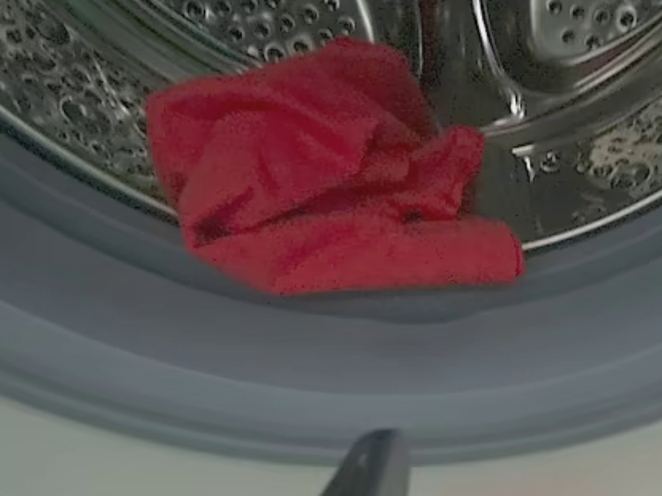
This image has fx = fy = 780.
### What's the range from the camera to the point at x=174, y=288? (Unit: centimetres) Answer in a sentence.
The point at x=174, y=288 sits 22.7 centimetres from the camera.

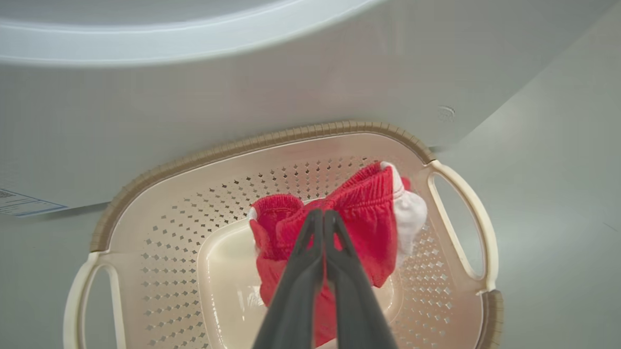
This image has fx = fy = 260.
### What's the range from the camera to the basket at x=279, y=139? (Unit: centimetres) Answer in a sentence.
The basket at x=279, y=139 sits 21.6 centimetres from the camera.

